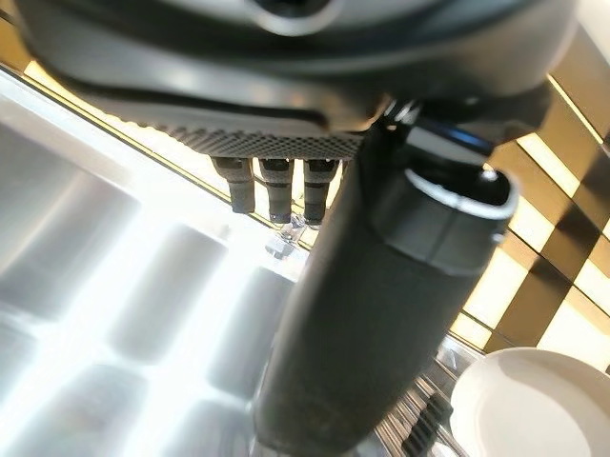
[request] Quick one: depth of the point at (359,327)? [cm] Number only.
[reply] 6.3
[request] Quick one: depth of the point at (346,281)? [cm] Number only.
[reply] 6.1
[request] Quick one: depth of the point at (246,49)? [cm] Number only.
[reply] 4.5
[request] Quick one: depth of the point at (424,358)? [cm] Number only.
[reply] 6.6
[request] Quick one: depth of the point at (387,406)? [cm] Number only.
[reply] 7.3
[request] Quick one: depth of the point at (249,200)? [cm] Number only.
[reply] 14.9
